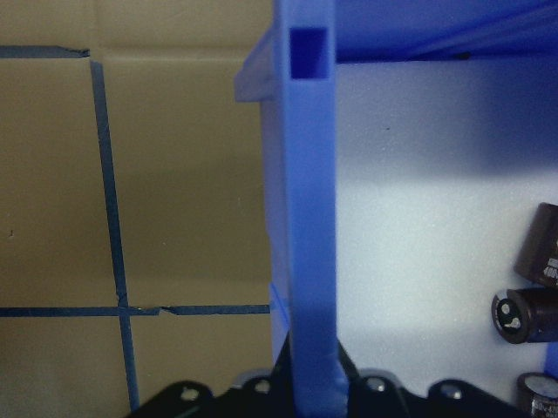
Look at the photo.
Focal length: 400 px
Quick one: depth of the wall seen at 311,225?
Roughly 3.8 in.
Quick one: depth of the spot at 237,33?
Roughly 13.2 in.
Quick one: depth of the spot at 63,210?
Roughly 14.5 in.
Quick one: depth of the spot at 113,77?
Roughly 13.4 in.
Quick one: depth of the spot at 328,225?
Roughly 3.8 in.
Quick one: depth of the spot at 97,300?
Roughly 15.4 in.
